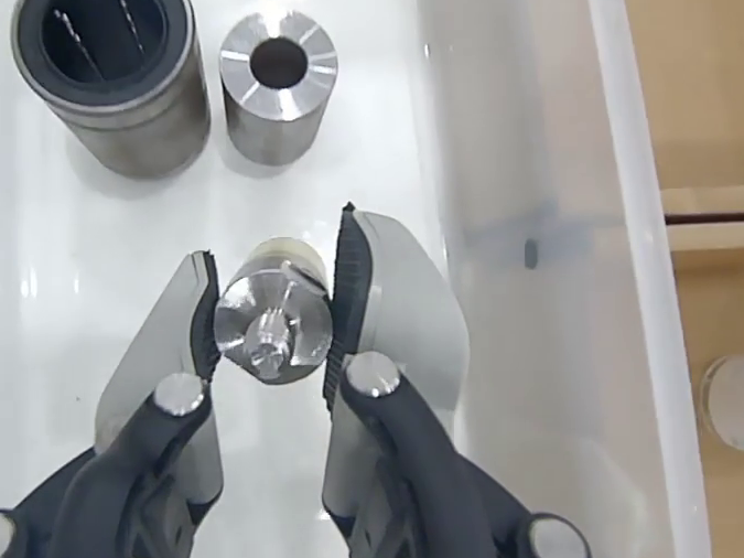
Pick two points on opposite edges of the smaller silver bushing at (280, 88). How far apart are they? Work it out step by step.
True size ≈ 3.5 cm
Opposite edges: (223, 93), (334, 84)
Size in pixels = √((334 - 223)² + (93 - 84)²) = 111 px
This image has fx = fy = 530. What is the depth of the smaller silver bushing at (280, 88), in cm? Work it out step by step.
Distance from the camera = focal length · true size / size in pixels = 530 · 3.5 / 111 = 16.7 cm
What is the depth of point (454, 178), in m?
0.21
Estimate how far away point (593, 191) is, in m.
0.13
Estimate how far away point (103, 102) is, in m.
0.14
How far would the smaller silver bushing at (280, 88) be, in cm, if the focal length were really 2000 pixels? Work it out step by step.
Distance from the camera = focal length · true size / size in pixels = 2000 · 3.5 / 111 = 63.1 cm
